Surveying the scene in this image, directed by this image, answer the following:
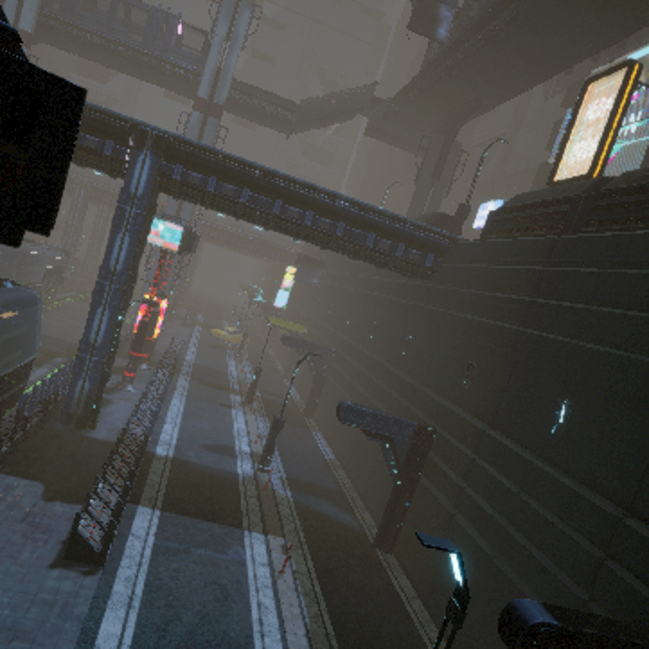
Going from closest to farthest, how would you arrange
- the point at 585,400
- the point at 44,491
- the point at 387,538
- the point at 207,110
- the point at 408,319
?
the point at 585,400, the point at 44,491, the point at 387,538, the point at 408,319, the point at 207,110

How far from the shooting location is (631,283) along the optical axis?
13487 mm

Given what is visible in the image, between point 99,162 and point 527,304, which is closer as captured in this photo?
point 527,304

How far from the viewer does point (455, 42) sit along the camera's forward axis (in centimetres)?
3430

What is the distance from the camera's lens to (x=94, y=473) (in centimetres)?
1918

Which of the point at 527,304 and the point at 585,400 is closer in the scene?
the point at 585,400

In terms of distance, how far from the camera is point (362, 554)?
19775mm

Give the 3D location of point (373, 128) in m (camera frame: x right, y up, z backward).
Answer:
(4.12, 16.82, -51.57)

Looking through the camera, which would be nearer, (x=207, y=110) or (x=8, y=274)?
(x=8, y=274)

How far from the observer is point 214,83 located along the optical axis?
44196 mm

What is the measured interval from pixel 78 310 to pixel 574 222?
170 ft

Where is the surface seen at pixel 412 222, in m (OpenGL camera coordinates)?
(3.49, 4.02, -23.54)

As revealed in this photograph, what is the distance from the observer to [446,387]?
21218 mm

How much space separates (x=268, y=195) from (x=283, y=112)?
1027 inches

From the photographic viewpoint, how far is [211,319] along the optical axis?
258 feet

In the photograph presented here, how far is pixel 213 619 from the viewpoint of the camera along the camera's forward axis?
527 inches

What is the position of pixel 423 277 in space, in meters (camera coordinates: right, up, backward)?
(4.25, 1.95, -25.35)

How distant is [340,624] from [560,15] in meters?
27.0

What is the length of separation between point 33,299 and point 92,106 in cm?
784

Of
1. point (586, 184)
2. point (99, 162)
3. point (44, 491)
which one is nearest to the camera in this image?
point (44, 491)

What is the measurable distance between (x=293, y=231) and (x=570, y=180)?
1035cm

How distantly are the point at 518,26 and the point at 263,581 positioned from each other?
27592 millimetres

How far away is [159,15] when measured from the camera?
4418cm
